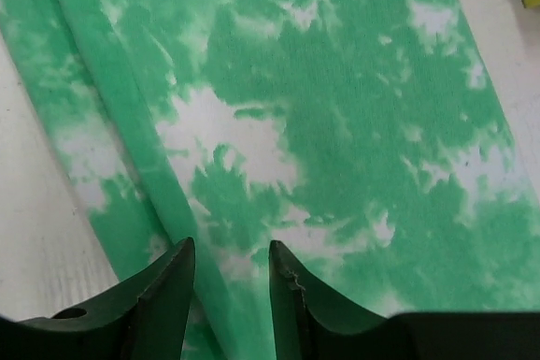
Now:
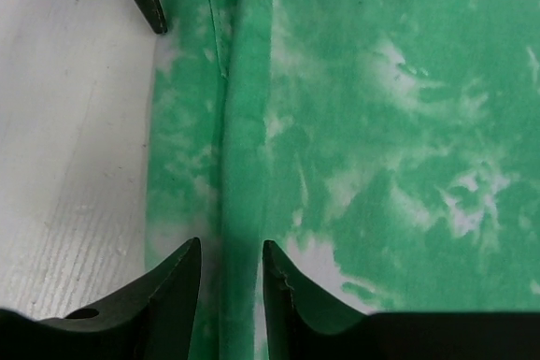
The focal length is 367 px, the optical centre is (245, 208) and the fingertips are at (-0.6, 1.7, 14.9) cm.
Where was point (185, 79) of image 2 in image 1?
[19, 7]
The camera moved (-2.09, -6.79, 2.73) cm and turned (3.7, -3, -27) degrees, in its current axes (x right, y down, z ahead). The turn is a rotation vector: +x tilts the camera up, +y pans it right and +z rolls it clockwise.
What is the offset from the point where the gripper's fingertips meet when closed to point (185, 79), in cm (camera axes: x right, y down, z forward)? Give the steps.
In image 1: (19, 7)
Lens distortion: small
Without the rotation = (19, 7) rotated by (-3.7, 3, 27) degrees = (154, -30)
Shift in y = -30 - 79 = -109 px
Pixels from centre = -30 - 208 = -238 px
Depth = (focal length * move down - pixels from centre * move ahead) / shift = (367 * (-6.79) - (-238) * 2.73) / (-109) = (-2491.93 - (-649.74)) / (-109) = -1842.19 / (-109) = 16.9 cm
Right of the camera = (x - centre x) * depth / focal length = (185 - 245) * 16.9 / 367 = -2.8 cm
Down from the camera = (y - centre y) * depth / focal length = (79 - 208) * 16.9 / 367 = -5.9 cm
From the fingertips = (right, down, depth) - fingertips = (-2.8, -5.9, 16.9) - (-0.6, 1.7, 14.9) = (-2.2, -7.6, 2.0) cm
Between the fingers? no
